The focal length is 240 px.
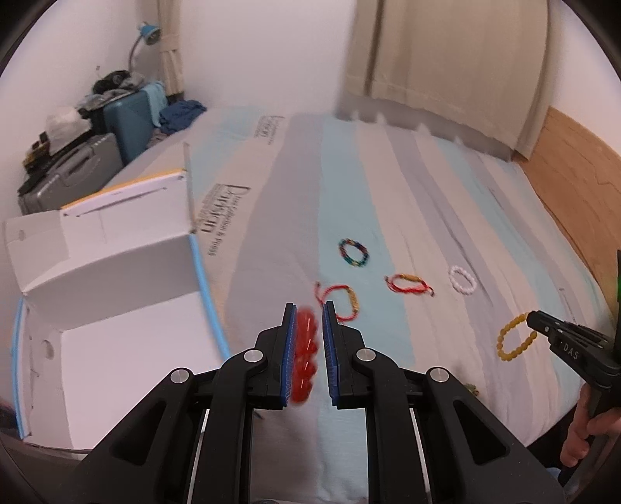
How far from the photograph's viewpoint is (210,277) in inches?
14.78

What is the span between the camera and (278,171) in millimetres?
665

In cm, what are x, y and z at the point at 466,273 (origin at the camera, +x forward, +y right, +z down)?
(44.1, 34.5, 4.0)

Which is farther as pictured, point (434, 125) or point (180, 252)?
point (434, 125)

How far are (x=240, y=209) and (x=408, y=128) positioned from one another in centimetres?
107.3

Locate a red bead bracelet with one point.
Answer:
(305, 358)

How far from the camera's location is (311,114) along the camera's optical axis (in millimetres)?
1013

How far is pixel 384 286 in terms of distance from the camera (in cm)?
40.2

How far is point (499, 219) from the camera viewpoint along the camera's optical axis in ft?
2.16

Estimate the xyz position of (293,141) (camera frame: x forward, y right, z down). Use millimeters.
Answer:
(831, -60, -430)

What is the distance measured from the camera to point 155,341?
0.28 meters

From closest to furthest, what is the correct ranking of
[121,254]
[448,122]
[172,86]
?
1. [121,254]
2. [172,86]
3. [448,122]

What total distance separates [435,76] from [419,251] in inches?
37.27

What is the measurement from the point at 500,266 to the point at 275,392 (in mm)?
660

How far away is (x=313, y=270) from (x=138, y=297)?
0.986ft

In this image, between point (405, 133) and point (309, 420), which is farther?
point (405, 133)

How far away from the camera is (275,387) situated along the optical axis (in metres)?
0.06

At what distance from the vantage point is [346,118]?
1.08m
